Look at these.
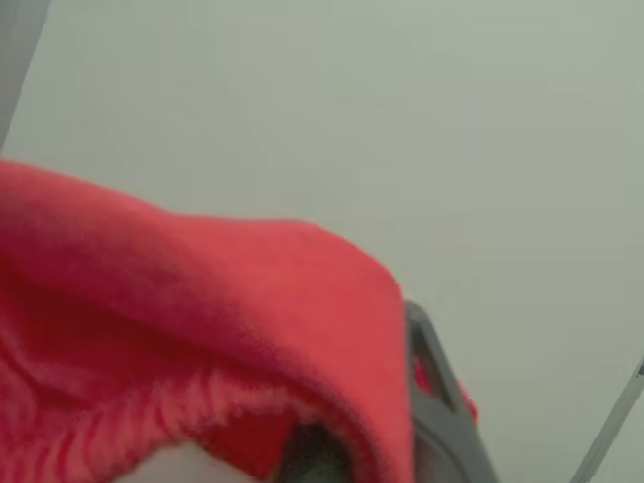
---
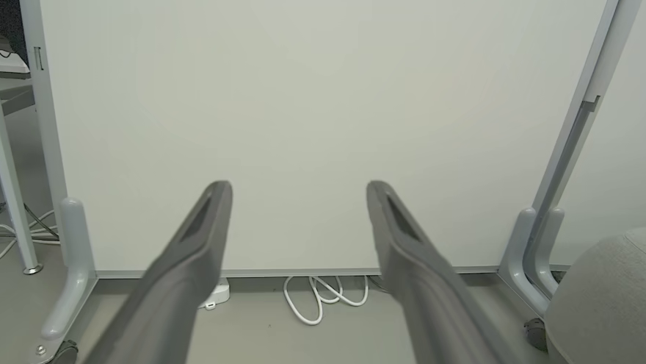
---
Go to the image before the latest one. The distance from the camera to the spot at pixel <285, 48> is 20.0 inches.
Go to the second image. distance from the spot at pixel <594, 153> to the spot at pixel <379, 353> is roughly 24.7 inches
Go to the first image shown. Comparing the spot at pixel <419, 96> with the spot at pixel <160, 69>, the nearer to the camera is the spot at pixel <160, 69>.
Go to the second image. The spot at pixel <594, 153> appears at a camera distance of 30.8 inches.
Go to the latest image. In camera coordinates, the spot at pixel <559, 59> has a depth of 26.4 inches.
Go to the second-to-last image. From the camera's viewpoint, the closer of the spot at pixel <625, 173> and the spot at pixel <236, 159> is the spot at pixel <236, 159>.
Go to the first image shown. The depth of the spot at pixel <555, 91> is 26.3 inches.
